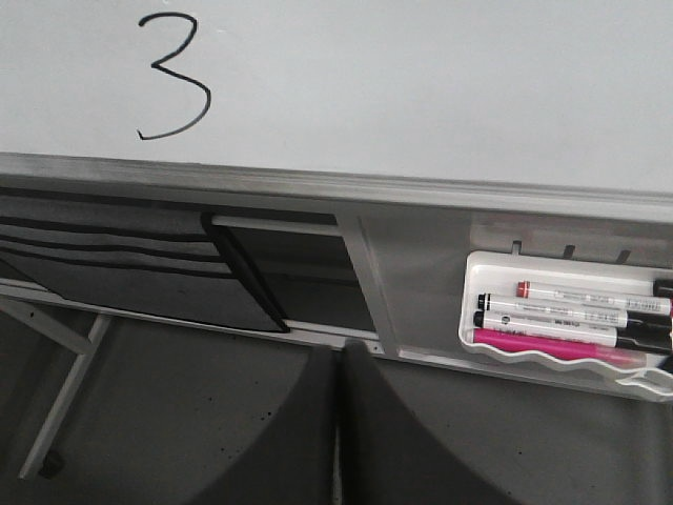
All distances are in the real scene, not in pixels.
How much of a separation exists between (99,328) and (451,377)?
2.743 feet

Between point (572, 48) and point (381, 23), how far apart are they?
103mm

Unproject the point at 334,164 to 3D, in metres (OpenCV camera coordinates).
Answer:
(-0.004, -0.051, 0.342)

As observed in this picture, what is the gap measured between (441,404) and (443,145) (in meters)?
0.869

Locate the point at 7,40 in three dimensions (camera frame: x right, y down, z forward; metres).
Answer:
(-0.241, -0.146, 0.375)

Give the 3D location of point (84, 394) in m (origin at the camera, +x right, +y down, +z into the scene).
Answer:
(-0.610, 0.363, 1.237)

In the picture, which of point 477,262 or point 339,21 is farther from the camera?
point 477,262

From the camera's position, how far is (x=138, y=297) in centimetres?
72.1

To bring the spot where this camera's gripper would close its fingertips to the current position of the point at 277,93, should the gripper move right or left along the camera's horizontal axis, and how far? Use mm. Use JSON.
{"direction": "left", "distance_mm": 42}

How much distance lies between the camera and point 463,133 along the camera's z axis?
1.008 ft

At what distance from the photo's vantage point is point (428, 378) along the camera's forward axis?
1106mm

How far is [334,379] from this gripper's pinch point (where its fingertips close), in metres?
0.023

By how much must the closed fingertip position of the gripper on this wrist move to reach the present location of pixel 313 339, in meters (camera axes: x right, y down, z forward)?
(-0.039, 0.108, 0.620)

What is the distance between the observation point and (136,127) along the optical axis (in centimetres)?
37.7

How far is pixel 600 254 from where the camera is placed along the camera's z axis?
0.415 metres

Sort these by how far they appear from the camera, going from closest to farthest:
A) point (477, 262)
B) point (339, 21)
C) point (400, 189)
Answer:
point (339, 21) → point (400, 189) → point (477, 262)

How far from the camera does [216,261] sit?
0.560 m

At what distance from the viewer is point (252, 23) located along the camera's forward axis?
12.44 inches

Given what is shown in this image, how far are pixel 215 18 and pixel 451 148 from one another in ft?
0.548

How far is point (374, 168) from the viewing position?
0.334m

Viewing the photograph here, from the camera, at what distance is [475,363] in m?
0.680

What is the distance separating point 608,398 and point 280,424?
1.119 meters

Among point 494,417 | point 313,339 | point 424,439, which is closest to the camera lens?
point 424,439

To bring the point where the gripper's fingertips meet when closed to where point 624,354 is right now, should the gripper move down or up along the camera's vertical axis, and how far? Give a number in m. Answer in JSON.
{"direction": "down", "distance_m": 0.054}

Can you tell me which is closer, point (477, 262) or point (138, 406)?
point (477, 262)

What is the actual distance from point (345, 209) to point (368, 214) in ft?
0.058

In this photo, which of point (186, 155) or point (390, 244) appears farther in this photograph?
point (390, 244)
